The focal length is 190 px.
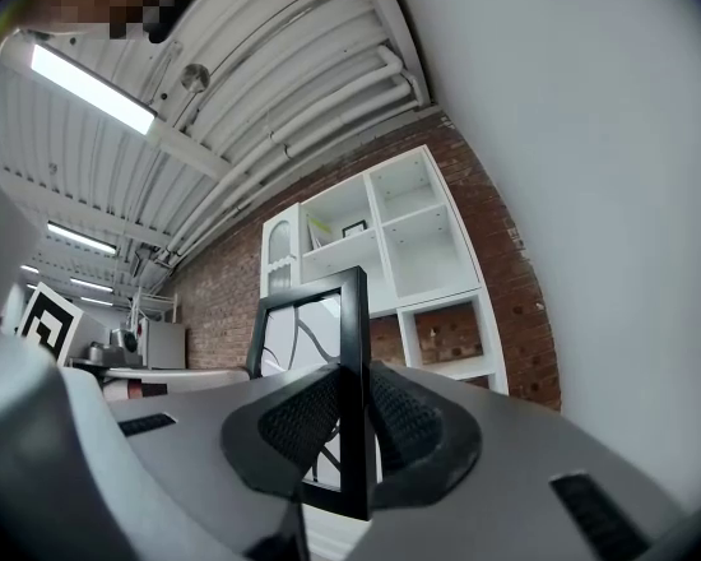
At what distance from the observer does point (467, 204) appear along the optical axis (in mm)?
871

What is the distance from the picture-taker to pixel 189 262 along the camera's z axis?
8.270 ft

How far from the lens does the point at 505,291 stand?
0.725 m

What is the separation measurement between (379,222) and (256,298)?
1.214 metres

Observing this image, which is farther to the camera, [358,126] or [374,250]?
[358,126]

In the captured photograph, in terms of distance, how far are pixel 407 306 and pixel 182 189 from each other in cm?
266.6

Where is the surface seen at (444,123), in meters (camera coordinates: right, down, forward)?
(0.654, -1.090, 1.015)

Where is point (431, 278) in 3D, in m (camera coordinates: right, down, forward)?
(0.362, -0.006, 0.825)

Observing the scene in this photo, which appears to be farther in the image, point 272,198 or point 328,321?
point 272,198

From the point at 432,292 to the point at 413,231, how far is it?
0.320 meters

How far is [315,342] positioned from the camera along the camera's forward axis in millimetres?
127

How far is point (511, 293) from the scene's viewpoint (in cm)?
71.0

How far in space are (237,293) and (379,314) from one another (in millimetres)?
1461

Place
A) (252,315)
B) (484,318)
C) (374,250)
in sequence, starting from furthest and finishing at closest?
(252,315) > (374,250) > (484,318)

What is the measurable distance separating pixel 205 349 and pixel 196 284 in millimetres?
922

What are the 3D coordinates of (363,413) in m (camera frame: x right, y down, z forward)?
(0.008, 0.080, 0.104)

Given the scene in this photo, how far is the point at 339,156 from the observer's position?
139.4cm

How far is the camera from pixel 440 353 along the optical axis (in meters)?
0.810

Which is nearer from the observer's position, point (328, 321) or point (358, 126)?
point (328, 321)

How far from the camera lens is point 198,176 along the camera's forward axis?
1.612 meters

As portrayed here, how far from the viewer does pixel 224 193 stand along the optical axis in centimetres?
164.0

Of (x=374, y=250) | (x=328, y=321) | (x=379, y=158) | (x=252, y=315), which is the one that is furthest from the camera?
(x=252, y=315)

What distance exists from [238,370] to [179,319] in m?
3.344
